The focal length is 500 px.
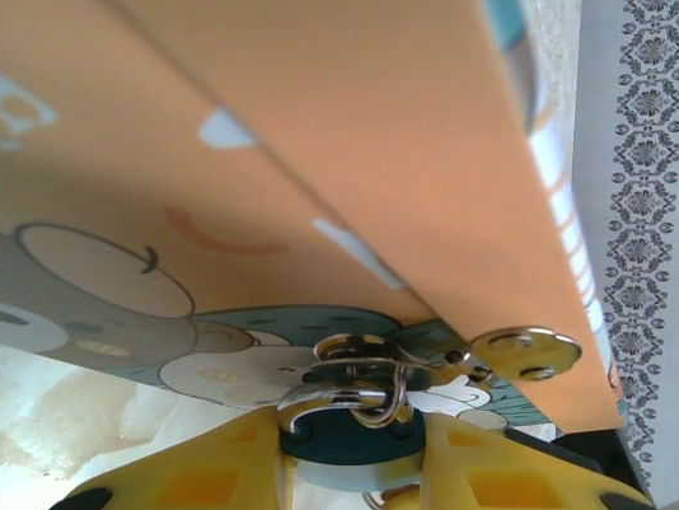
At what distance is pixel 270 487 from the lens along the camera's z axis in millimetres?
68

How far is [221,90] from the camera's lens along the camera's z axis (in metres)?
0.038

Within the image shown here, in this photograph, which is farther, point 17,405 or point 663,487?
point 663,487

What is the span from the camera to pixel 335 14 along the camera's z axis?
3.4 centimetres

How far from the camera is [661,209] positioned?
1.941 ft

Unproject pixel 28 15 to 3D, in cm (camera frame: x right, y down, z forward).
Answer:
(-2.1, -1.6, 3.4)

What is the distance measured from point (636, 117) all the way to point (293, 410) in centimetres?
66.2

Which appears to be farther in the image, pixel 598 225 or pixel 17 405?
pixel 598 225

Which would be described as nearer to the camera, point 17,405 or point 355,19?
point 355,19

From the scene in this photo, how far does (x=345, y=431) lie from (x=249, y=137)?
0.192 ft

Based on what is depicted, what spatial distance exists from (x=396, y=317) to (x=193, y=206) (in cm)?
3.2

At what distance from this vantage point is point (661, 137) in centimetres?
58.4

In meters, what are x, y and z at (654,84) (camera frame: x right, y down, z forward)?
(0.375, -0.203, 0.582)

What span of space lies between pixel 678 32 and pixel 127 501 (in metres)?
0.714

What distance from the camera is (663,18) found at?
1.872ft

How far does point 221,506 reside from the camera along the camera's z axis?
0.061 m

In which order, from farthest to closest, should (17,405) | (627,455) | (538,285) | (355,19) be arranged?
(627,455)
(17,405)
(538,285)
(355,19)

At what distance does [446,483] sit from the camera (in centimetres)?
6.7

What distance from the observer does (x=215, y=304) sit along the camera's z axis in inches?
2.81

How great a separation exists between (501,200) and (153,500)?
0.056 m

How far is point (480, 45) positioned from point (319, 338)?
0.053 metres

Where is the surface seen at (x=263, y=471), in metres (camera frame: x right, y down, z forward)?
(-0.010, 0.030, 0.069)

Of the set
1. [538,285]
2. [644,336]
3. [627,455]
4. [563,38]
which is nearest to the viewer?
[538,285]
